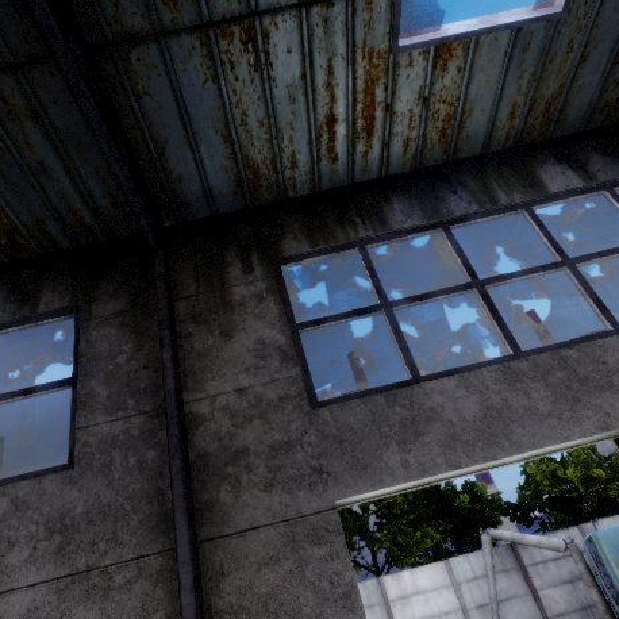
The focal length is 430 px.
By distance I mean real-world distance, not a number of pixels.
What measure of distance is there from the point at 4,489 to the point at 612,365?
20.0 ft

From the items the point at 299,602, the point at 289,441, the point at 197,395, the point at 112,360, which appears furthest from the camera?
the point at 112,360

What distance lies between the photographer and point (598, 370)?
14.3ft

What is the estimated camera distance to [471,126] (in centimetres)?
602

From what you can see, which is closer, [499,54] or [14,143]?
[14,143]

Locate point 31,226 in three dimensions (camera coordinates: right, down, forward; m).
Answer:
(-3.54, -1.03, 5.45)

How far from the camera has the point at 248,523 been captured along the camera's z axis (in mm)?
3672

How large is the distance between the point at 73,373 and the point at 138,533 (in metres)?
2.01

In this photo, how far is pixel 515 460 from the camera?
4.11m

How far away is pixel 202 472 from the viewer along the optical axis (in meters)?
3.95

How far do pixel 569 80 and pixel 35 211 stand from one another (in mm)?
6897

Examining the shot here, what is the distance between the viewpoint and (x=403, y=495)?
21737mm

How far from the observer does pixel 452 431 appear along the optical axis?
13.4 feet

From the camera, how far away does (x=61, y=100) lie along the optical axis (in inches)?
180

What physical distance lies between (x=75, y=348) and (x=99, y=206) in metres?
1.84

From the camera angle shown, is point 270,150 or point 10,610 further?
point 270,150

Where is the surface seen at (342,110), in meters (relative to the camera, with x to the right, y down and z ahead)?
(0.38, -2.35, 5.42)

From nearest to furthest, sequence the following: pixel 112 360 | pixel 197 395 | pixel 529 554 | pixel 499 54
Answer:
pixel 197 395 → pixel 112 360 → pixel 499 54 → pixel 529 554

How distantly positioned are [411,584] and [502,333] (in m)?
17.0

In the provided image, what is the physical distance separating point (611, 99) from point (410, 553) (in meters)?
21.0

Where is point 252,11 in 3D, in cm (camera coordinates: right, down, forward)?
(-58, -289, 449)

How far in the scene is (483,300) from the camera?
16.4 feet

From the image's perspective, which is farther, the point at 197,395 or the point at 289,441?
the point at 197,395
